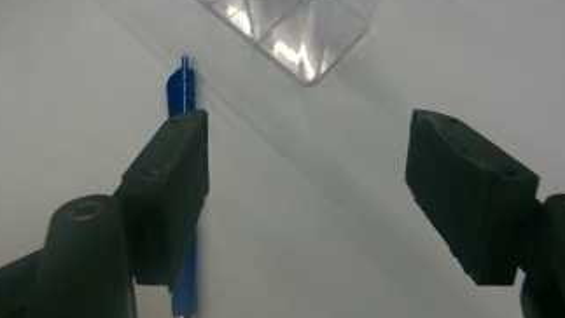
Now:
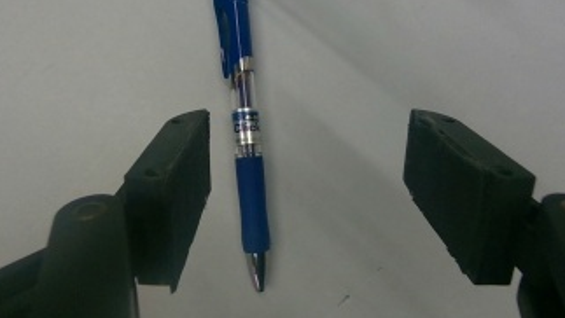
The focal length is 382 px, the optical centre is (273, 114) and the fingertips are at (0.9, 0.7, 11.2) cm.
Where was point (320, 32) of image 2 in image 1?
[254, 123]
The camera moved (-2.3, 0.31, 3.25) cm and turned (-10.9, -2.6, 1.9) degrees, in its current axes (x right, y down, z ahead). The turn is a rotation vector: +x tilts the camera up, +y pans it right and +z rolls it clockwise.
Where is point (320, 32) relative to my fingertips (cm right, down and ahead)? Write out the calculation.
Match in image 1: (254, 123)
Lens distortion: small
Without the rotation = (254, 123) rotated by (10.9, 2.6, -1.9) degrees = (270, 50)
Shift in x = 270 - 320 = -50 px
Pixels from centre = 270 - 273 = -3 px
Depth = (focal length · move right - pixels from centre · move ahead) / shift = (382 · (-2.3) - (-3) · 3.25) / (-50) = (-878.6 - (-9.75)) / (-50) = -868.85 / (-50) = 17.4 cm
Right of the camera = (x - centre x) · depth / focal length = (320 - 273) · 17.4 / 382 = 2.1 cm
Down from the camera = (y - centre y) · depth / focal length = (32 - 114) · 17.4 / 382 = -3.7 cm
From the fingertips = (right, down, depth) - fingertips = (2.1, -3.7, 17.4) - (0.9, 0.7, 11.2) = (1.2, -4.4, 6.2) cm
Between the fingers? no
